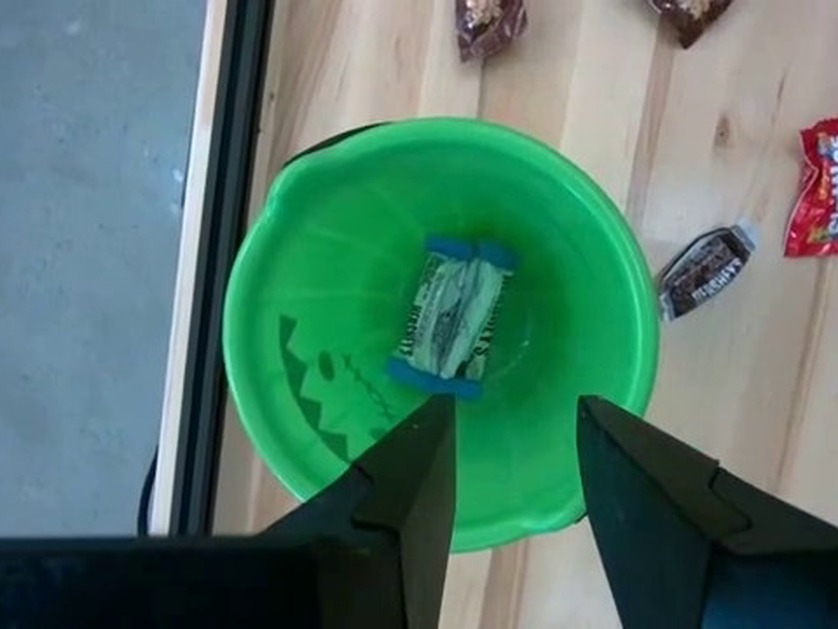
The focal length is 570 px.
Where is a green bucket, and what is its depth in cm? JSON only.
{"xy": [603, 297], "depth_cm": 24.1}
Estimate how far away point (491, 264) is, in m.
0.32
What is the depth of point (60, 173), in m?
1.22
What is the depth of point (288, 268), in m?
0.24
